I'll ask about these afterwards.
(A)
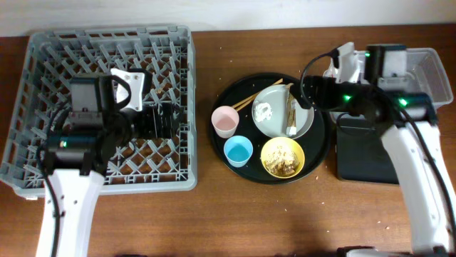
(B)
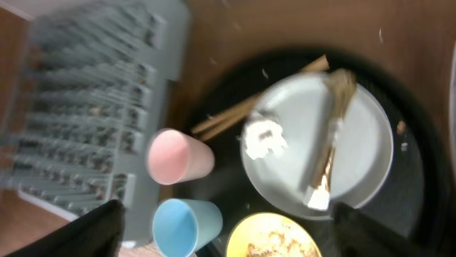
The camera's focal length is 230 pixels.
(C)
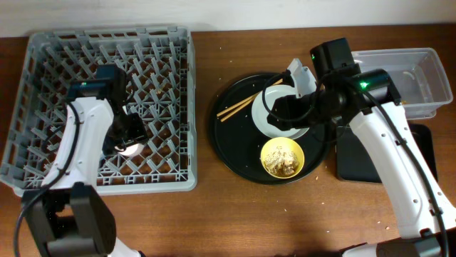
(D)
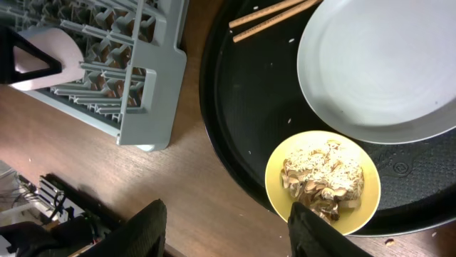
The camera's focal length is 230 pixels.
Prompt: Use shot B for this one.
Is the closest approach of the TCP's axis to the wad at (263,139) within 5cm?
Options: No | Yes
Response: No

